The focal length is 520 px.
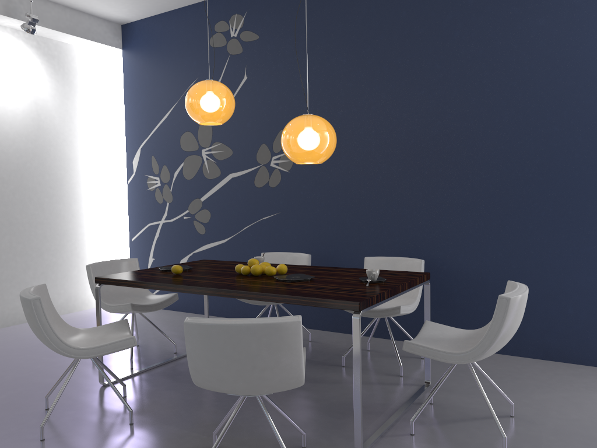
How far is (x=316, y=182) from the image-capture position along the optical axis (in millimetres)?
5051

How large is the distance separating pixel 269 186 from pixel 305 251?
0.79 meters

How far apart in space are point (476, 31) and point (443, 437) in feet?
10.3

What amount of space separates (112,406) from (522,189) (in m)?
3.37

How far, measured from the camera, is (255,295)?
2897 mm

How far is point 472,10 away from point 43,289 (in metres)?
3.81

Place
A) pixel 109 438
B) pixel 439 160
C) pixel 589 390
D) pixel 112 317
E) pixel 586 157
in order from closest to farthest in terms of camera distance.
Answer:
1. pixel 109 438
2. pixel 589 390
3. pixel 586 157
4. pixel 439 160
5. pixel 112 317

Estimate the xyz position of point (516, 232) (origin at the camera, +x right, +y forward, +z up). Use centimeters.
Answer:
(173, 411, -7)

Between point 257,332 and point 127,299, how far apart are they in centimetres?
264

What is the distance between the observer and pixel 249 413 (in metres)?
3.16

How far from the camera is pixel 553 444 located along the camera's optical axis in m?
2.68

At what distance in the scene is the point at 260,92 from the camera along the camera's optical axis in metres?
5.34

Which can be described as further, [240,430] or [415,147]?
[415,147]

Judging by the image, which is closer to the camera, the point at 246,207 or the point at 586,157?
the point at 586,157

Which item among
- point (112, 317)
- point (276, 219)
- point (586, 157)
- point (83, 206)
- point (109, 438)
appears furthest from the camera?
point (83, 206)

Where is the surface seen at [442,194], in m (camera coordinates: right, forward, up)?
(1.23, 4.40, 0.25)

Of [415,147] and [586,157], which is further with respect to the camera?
[415,147]

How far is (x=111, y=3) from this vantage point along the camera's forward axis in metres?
5.70

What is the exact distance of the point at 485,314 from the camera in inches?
168

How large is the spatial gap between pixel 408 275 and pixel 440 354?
2.57 feet

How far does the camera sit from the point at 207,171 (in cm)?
579

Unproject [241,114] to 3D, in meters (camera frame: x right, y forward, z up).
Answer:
(-0.61, 5.49, 1.16)

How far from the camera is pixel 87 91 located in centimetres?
634
